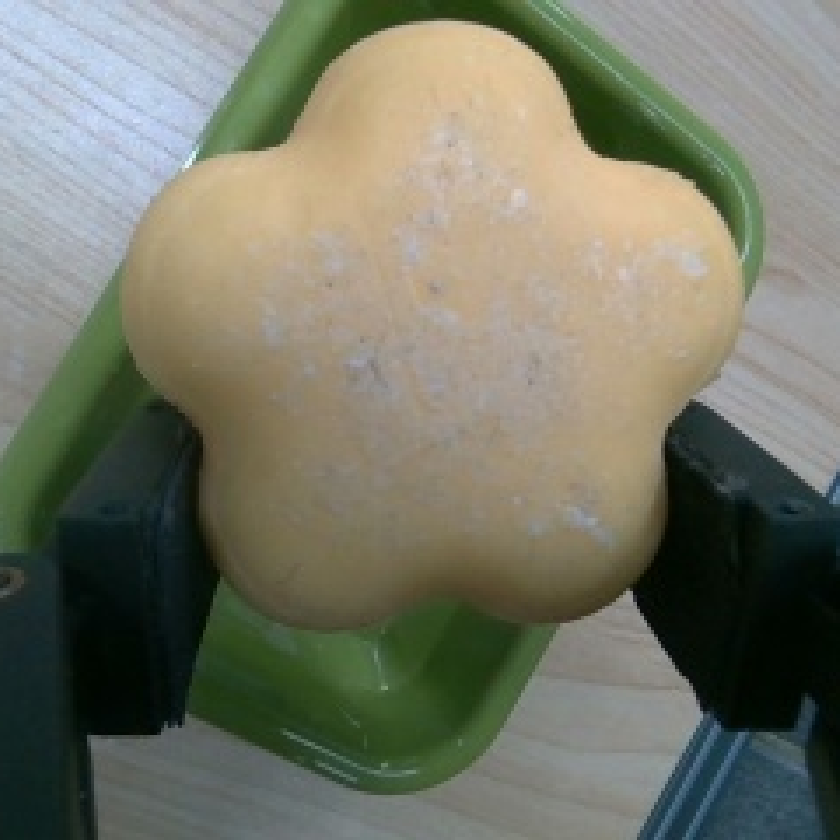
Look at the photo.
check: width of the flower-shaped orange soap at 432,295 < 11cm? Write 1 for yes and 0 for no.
1
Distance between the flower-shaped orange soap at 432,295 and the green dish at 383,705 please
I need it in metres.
0.10m.
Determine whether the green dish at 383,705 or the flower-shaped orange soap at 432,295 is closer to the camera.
The flower-shaped orange soap.
